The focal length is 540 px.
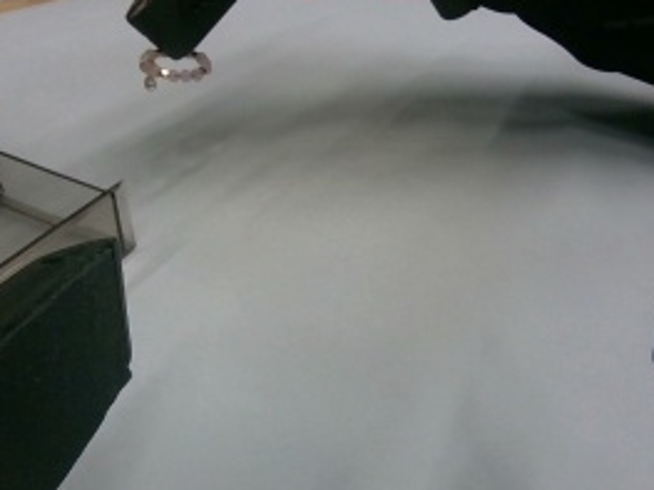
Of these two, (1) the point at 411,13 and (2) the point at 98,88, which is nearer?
(2) the point at 98,88

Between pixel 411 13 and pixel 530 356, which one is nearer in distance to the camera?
pixel 530 356

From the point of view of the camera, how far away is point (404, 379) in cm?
17.2

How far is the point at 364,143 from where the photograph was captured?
292mm

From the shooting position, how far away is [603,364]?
18.0cm

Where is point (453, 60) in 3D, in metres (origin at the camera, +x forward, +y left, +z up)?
(0.399, -0.095, 0.138)

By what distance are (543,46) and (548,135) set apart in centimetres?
16.9

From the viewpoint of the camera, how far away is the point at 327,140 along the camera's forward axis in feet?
0.961

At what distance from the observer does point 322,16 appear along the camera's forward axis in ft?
1.531

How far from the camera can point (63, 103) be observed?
31.1 cm

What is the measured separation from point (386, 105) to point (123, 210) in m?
0.187

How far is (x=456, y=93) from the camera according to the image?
0.353m

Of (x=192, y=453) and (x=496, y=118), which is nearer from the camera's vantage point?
(x=192, y=453)

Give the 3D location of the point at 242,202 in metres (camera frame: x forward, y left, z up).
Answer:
(0.243, 0.038, 0.019)

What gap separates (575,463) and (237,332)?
0.364 feet

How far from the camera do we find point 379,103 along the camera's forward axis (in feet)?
1.091

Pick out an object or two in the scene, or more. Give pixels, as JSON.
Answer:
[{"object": "pink bead bracelet", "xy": [175, 68]}]

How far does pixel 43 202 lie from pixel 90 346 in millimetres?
157
